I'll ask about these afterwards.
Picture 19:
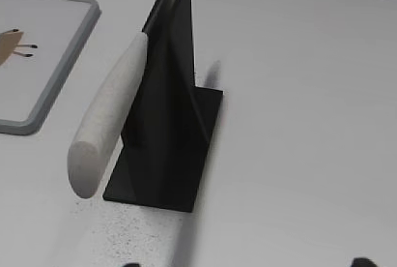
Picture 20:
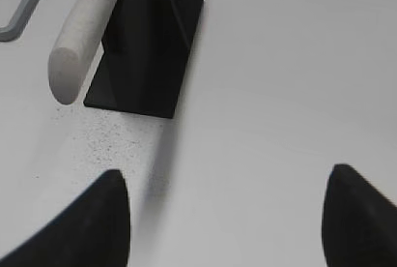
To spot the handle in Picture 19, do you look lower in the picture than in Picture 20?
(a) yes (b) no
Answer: a
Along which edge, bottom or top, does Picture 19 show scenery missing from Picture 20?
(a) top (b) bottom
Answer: a
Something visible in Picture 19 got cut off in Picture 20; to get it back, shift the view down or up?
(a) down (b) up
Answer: b
